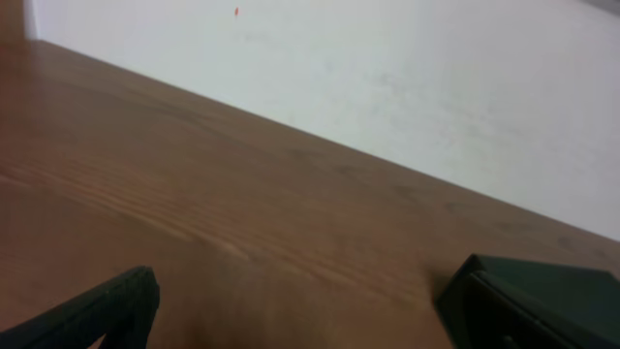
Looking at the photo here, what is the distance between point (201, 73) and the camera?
594 millimetres

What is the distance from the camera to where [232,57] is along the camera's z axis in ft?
1.884

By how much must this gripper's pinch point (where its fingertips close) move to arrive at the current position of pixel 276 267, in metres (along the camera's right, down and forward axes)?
(-0.036, 0.062, 0.232)

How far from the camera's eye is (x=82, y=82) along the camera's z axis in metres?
0.514

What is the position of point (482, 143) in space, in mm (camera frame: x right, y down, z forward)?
(324, -59, 595)

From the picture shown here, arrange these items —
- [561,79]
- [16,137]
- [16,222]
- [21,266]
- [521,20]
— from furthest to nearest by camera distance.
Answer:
1. [561,79]
2. [521,20]
3. [16,137]
4. [16,222]
5. [21,266]

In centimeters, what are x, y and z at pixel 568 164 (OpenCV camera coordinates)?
(48.8, -2.1, 59.5)

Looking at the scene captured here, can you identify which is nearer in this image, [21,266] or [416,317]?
[21,266]

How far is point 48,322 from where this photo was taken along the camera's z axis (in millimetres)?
61

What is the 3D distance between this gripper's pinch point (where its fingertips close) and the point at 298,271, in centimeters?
24.5

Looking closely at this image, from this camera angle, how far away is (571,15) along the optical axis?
18.97 inches

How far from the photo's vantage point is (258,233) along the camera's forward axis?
359mm

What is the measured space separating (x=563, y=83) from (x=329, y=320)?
0.554 metres

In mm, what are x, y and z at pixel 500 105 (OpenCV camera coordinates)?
(335, -125, 557)

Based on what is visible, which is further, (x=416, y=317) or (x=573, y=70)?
(x=573, y=70)

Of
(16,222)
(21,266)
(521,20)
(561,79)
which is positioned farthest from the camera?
(561,79)

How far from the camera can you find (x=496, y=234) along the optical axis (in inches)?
20.91

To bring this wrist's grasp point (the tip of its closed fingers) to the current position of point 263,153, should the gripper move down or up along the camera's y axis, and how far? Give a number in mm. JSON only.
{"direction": "up", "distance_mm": 68}

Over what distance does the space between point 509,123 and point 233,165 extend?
0.493m

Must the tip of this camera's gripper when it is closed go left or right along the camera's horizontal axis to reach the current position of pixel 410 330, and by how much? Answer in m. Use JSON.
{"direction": "right", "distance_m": 0.099}

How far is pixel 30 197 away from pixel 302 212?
0.285 meters

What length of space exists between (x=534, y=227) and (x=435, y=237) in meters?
0.281

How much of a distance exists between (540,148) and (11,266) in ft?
2.483

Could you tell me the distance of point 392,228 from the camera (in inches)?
17.72

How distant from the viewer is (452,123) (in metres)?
0.584

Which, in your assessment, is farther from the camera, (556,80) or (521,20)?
(556,80)

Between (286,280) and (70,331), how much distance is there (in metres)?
0.266
